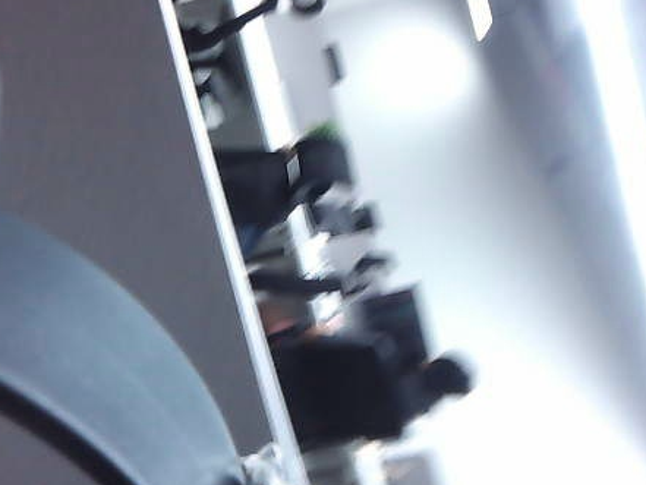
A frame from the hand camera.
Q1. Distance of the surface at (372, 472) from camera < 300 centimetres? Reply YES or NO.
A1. NO

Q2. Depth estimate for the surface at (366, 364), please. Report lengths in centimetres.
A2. 304.8 centimetres

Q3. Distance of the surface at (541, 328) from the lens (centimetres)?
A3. 430.2 centimetres

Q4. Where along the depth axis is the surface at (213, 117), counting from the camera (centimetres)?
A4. 316.9 centimetres

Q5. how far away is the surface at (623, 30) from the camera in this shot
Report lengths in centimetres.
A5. 384.8 centimetres

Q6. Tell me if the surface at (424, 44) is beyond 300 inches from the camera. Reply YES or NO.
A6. NO

